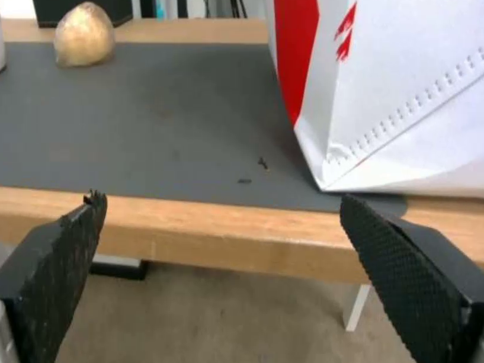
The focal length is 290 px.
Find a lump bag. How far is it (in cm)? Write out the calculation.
Position in the image: (84, 35)
Opposite edges: (53, 36), (114, 31)
Apparent size = √((114 − 53)² + (36 − 31)²) = 61 px
True size ≈ 8.8 cm
Depth = focal length × true size ÷ apparent size = 290 × 8.8 ÷ 61 = 41.8 cm
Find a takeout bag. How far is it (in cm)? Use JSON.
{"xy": [391, 92], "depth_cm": 18.2}
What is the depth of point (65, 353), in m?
1.002
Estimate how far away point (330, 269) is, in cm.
19.6
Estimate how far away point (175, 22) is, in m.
0.699
